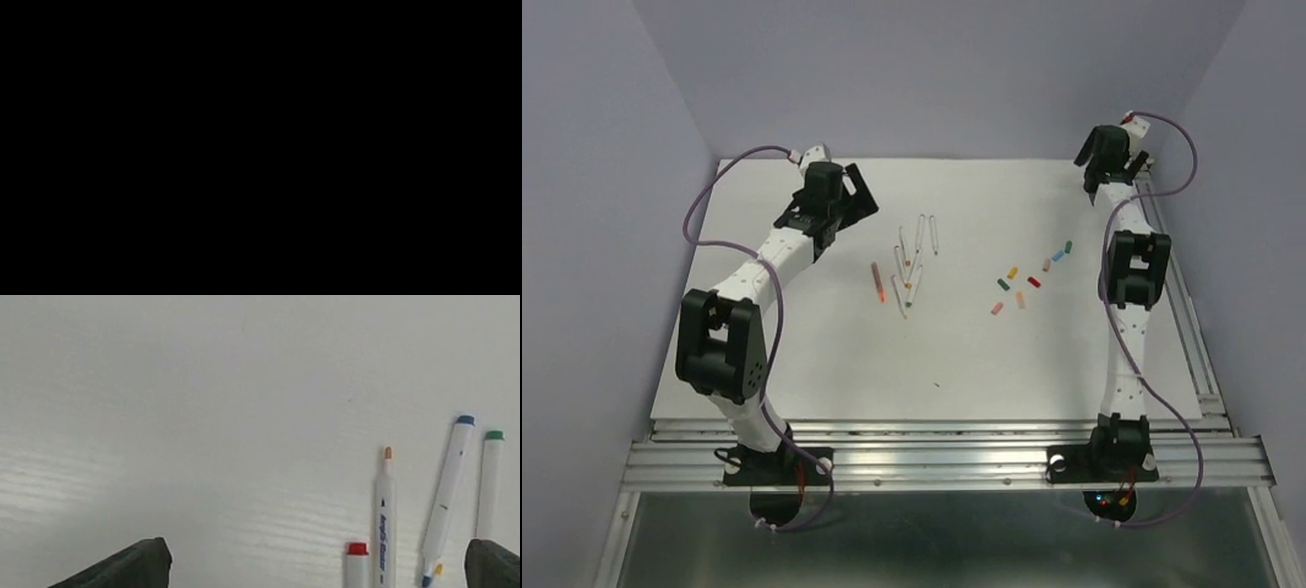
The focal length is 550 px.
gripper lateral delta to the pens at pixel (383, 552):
0.033 metres to the right
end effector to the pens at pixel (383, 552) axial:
0.093 metres
